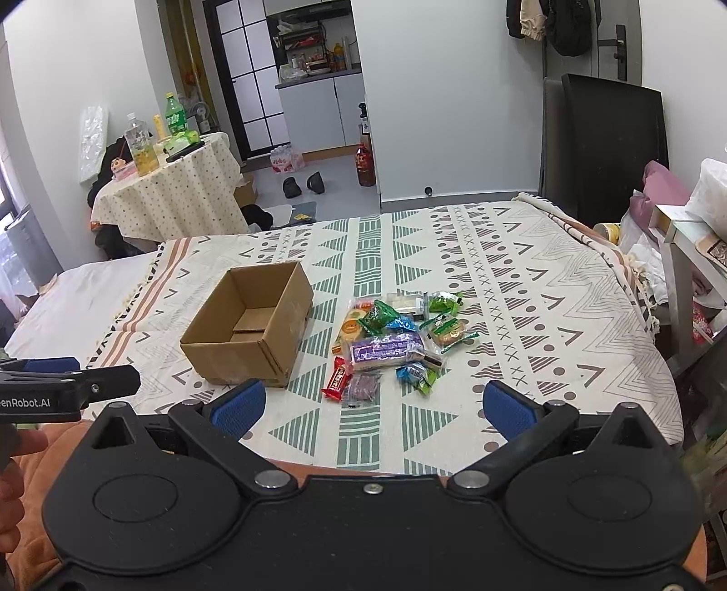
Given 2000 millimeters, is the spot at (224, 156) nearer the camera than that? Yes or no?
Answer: yes
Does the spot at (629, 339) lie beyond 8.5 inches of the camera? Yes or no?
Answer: yes
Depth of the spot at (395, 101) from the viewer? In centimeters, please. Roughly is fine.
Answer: around 148 centimeters
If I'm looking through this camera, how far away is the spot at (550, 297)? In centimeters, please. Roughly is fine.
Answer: around 54 centimeters
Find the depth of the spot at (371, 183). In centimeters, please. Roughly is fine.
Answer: around 215 centimeters
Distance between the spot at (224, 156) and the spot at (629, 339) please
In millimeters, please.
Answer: around 1326 millimeters
